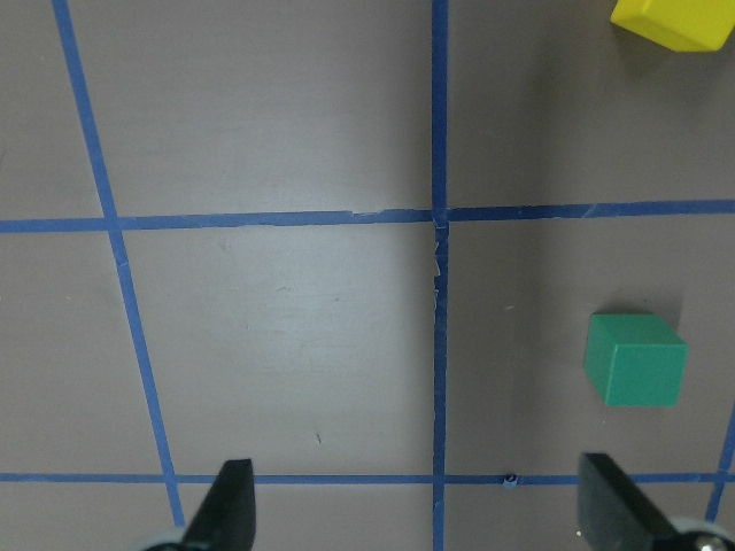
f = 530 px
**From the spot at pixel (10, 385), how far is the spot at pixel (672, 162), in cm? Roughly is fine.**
54

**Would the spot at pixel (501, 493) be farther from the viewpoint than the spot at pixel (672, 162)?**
Yes.

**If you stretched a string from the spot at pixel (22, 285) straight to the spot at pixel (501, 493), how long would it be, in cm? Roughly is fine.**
43

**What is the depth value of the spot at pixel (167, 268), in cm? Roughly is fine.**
40

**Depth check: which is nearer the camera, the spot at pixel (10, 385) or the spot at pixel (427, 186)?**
spot at pixel (427, 186)

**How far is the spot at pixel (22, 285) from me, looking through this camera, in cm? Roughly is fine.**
41

